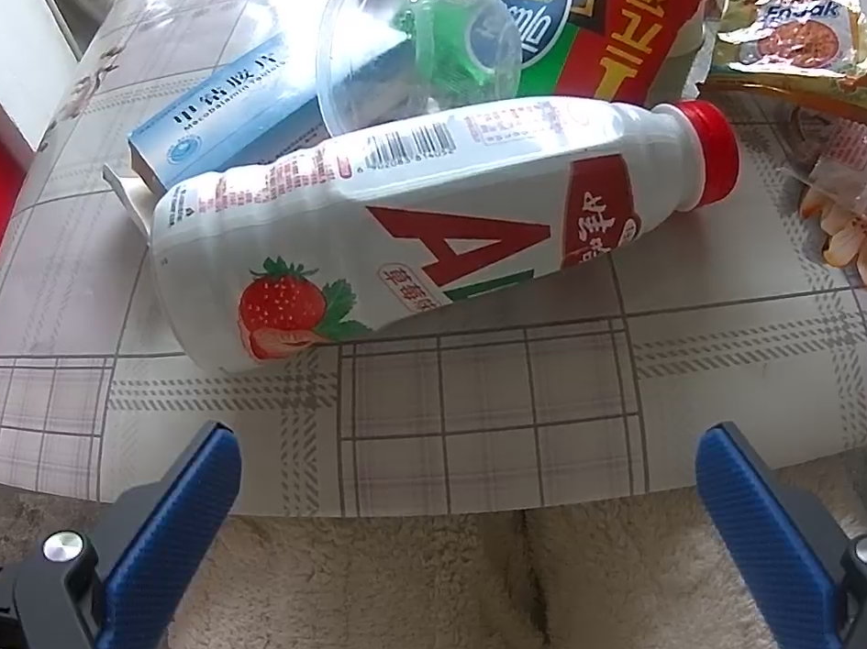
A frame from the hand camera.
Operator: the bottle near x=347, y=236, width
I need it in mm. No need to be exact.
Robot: Roughly 57 millimetres
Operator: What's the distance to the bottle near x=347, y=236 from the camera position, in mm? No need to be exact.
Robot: Roughly 155 millimetres
